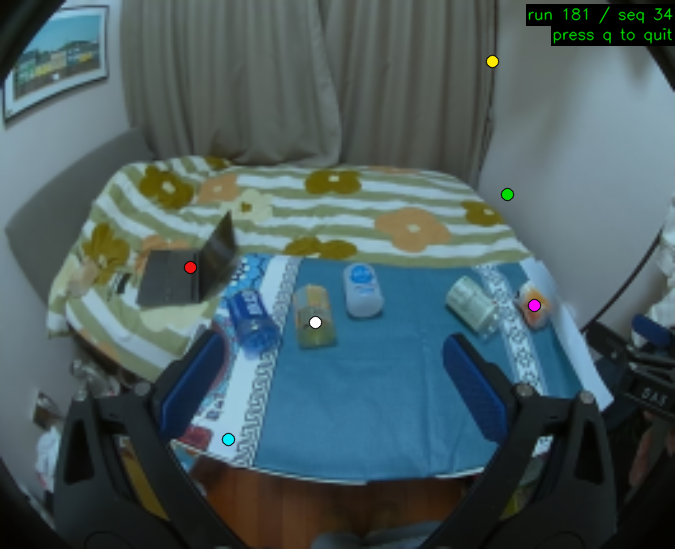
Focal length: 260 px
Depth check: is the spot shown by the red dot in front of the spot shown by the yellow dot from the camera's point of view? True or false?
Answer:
true
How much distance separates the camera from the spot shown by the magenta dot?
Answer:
38 cm
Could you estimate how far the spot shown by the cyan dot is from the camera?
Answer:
26 cm
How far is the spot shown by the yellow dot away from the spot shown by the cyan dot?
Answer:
186 cm
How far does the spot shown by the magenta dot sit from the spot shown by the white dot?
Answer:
41 cm
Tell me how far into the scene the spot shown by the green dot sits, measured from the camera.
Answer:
113 cm
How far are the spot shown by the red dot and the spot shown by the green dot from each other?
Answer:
150 cm
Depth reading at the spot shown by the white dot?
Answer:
36 cm
